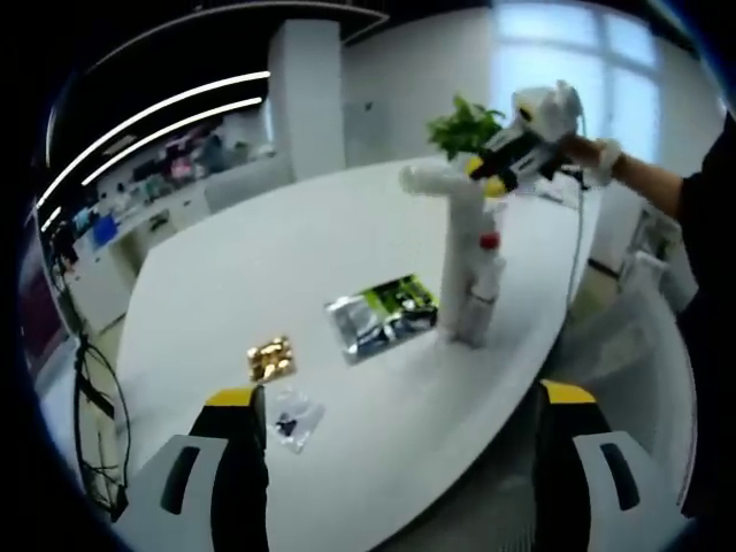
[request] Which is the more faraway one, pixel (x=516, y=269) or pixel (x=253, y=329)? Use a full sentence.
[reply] For pixel (x=516, y=269) versus pixel (x=253, y=329), the deeper object is pixel (x=516, y=269).
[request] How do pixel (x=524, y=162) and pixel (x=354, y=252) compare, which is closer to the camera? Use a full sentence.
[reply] Of pixel (x=524, y=162) and pixel (x=354, y=252), the one in front from the camera's view is pixel (x=524, y=162).
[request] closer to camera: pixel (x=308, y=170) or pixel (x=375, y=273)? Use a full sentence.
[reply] Of pixel (x=375, y=273) and pixel (x=308, y=170), the one nearer the lens is pixel (x=375, y=273).
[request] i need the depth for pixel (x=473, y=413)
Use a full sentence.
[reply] The camera sees pixel (x=473, y=413) at a depth of 222 mm.
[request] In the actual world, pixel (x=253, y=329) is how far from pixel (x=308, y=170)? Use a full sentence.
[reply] The distance from pixel (x=253, y=329) to pixel (x=308, y=170) is 2633 mm.
